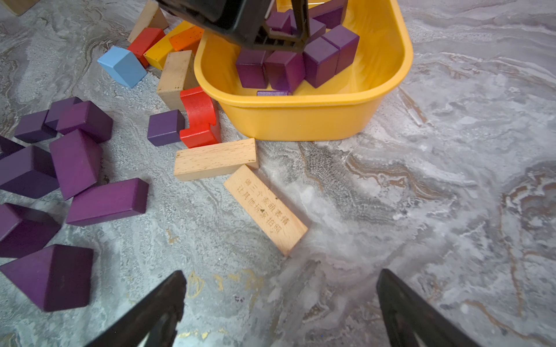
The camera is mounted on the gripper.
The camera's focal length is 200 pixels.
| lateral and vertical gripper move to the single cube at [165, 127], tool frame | Left 12 cm and up 4 cm |
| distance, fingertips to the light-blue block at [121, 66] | 28 cm |
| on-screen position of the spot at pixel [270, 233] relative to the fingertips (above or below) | Above |
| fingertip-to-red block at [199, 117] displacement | Left 8 cm, up 4 cm and forward 14 cm |
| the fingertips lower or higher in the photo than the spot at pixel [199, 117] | Lower |
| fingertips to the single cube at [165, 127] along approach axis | 13 cm |
